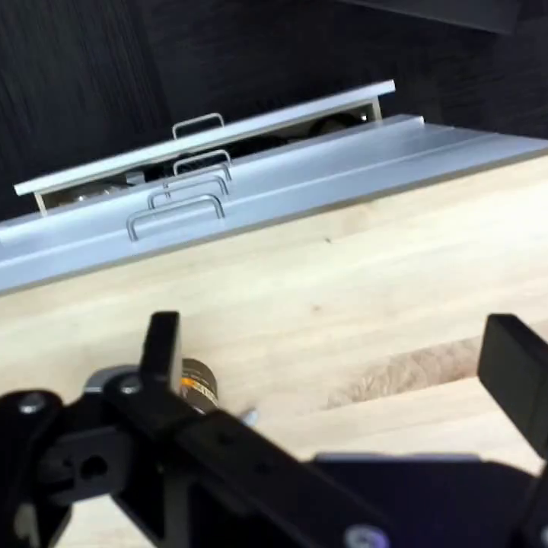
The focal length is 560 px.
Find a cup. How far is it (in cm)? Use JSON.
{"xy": [199, 383], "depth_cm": 50.3}
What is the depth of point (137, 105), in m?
1.35
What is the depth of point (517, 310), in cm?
51.4
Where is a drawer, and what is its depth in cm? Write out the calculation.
Position in the image: (202, 141)
Endpoints: (17, 191), (378, 99)
Apparent size = sqrt((378 - 17)**2 + (191 - 99)**2) = 373 px
Real size ~ 75.3 cm
Distance = focal length * real size / apparent size = 560 * 75.3 / 373 = 113.1 cm
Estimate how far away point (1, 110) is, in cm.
137.2
